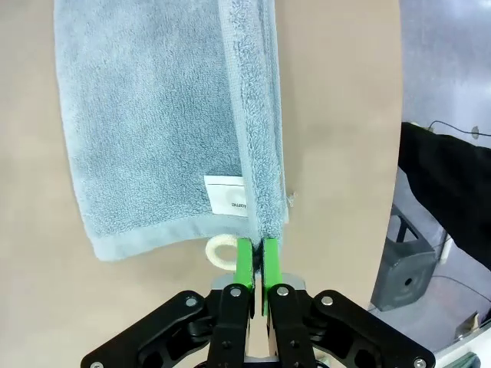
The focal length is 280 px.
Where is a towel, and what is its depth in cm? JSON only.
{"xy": [153, 116], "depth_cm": 17.5}
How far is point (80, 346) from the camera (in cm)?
24.1
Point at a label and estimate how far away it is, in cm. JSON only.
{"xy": [224, 195], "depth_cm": 19.5}
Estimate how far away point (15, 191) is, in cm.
17.8
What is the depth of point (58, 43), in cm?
14.8
